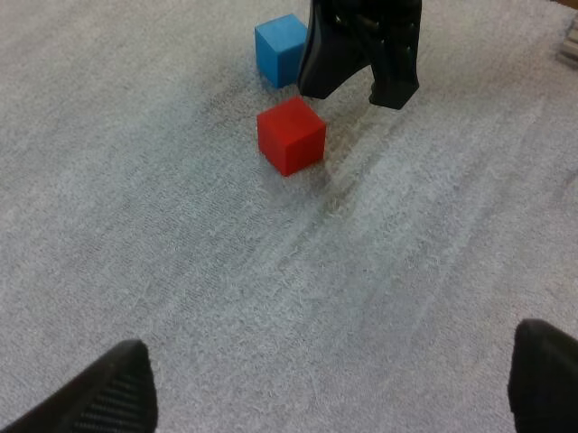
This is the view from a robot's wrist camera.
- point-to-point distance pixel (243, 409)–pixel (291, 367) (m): 0.039
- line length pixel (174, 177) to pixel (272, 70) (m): 0.129
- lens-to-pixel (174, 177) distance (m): 0.430
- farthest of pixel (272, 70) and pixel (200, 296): pixel (272, 70)
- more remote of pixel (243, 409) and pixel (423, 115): pixel (423, 115)
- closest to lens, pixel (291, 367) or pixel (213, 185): pixel (291, 367)
